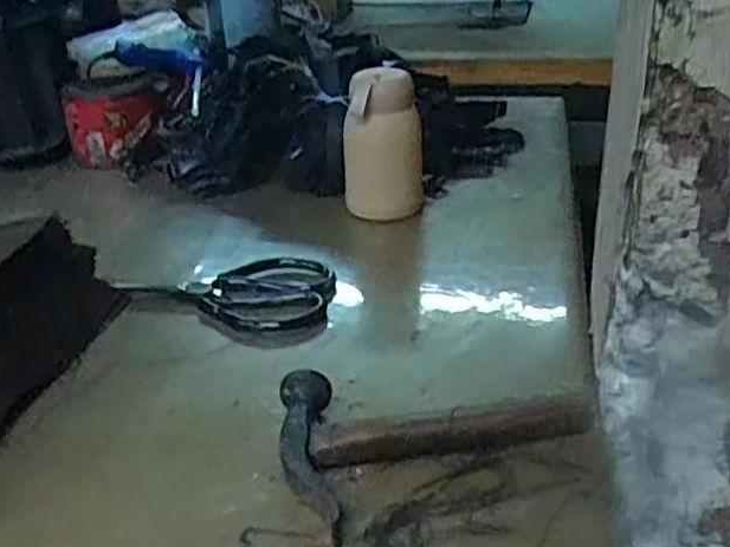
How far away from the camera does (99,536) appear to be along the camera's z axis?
440 millimetres

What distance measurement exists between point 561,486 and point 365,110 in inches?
16.23

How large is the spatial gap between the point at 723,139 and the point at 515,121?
672 millimetres

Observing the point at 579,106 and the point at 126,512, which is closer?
the point at 126,512

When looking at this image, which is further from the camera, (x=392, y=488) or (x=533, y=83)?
(x=533, y=83)

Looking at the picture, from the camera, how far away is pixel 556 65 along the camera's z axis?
1106 millimetres

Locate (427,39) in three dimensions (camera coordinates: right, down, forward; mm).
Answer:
(113, -421, 1428)

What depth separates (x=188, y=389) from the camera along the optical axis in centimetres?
55.9

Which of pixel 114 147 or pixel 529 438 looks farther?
pixel 114 147

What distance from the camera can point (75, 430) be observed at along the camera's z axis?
1.712ft

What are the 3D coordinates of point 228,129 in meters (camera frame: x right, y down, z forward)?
(-0.154, -0.164, 0.912)

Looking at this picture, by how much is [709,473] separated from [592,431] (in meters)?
0.070

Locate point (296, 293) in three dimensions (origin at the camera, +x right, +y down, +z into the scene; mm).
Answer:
(-56, 16, 656)

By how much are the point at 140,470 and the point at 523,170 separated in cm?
56.5

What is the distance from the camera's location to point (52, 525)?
0.449 meters

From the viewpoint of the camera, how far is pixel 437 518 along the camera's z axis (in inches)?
17.23

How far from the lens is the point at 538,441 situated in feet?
1.586

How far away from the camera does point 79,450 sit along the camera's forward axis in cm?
50.5

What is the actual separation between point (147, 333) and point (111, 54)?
505 millimetres

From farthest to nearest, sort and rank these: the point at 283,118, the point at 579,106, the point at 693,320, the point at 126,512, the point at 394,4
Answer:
the point at 394,4
the point at 579,106
the point at 283,118
the point at 126,512
the point at 693,320

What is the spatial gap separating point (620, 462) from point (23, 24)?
78.0 centimetres

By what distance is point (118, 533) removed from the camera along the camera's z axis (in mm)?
442

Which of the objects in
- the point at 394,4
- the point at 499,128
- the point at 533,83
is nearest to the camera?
the point at 499,128
